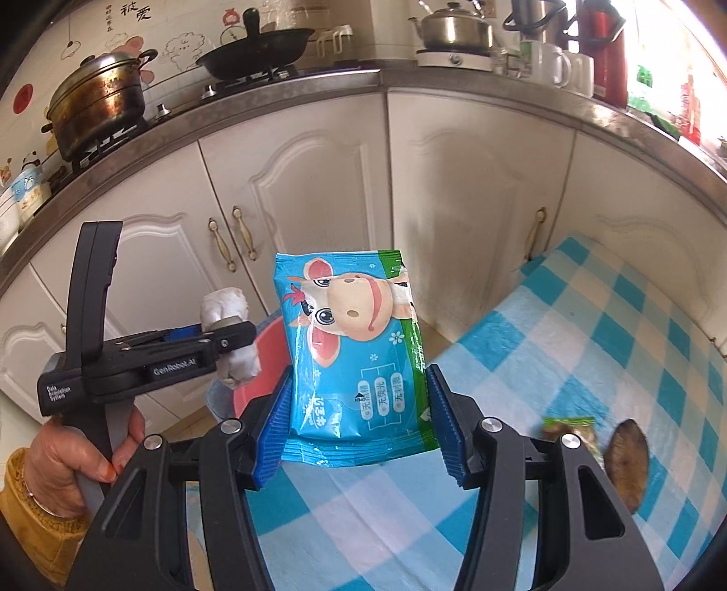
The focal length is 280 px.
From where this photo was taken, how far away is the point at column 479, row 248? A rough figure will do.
About 56 cm.

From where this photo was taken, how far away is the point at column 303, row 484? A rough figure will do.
About 16 cm.

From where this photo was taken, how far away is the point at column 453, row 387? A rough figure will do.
About 20 cm.

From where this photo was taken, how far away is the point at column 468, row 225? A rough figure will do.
About 55 cm.

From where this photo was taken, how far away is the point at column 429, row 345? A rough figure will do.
About 89 cm.

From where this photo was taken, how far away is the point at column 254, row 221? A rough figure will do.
About 52 cm.

